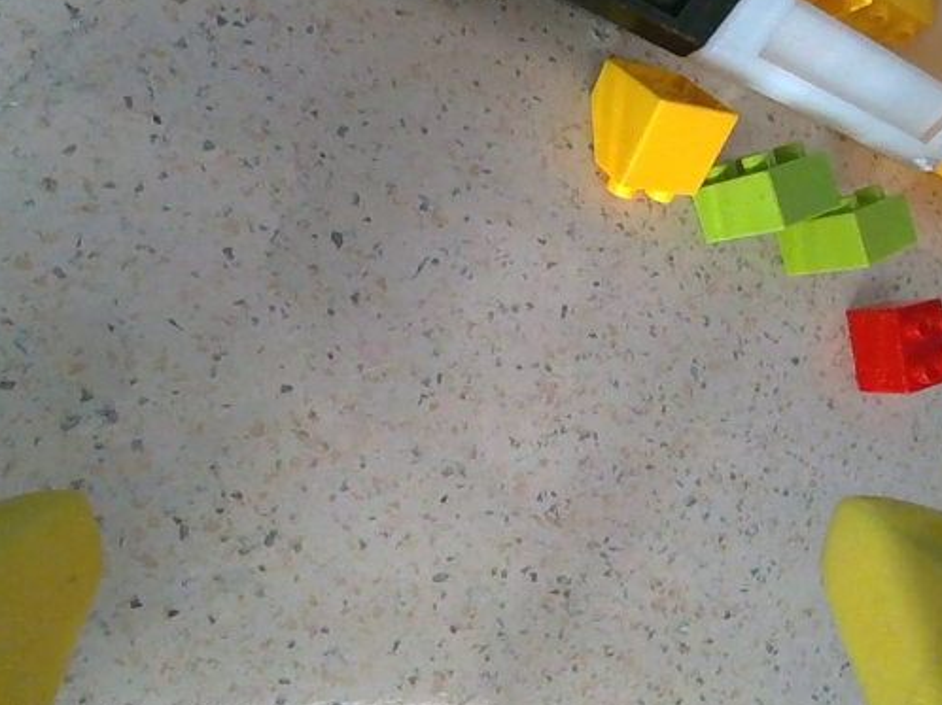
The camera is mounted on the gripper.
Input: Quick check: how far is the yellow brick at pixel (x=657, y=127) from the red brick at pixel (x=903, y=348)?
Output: ~5.4in
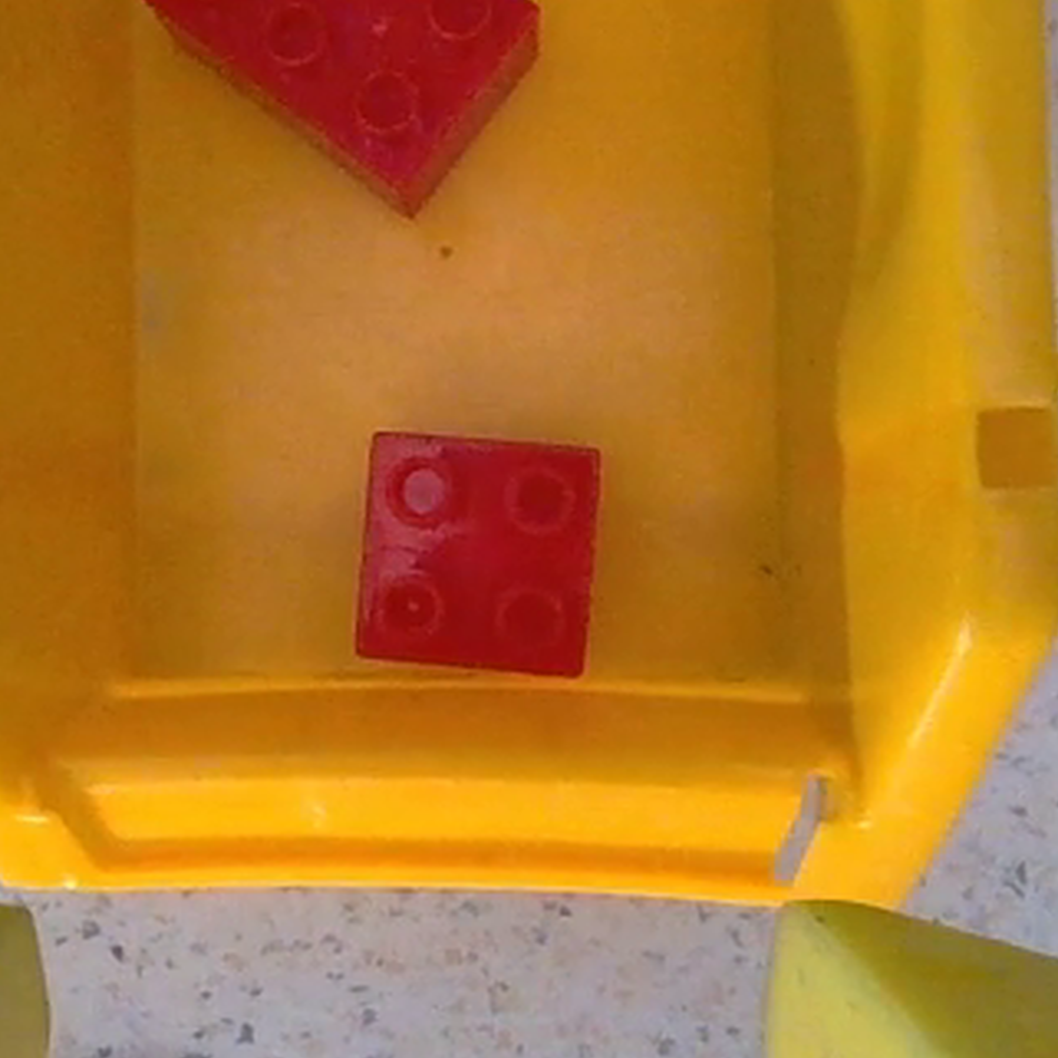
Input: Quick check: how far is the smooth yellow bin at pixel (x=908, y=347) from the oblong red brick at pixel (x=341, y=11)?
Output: ~3.7in
